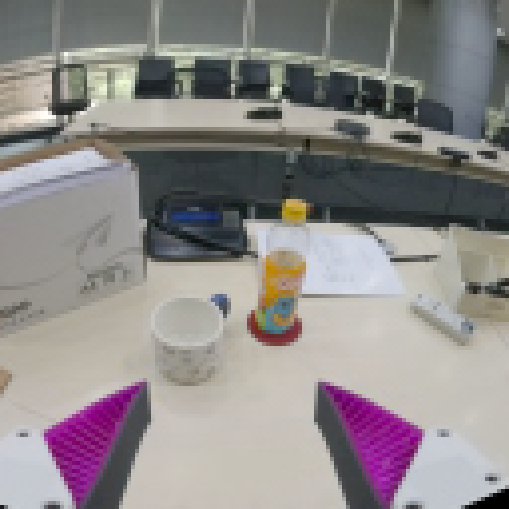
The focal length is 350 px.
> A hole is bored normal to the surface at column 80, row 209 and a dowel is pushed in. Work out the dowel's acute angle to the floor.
1 deg.
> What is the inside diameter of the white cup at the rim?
3.4in.
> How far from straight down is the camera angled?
57 deg.
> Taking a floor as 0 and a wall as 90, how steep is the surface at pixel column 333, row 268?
2 deg.
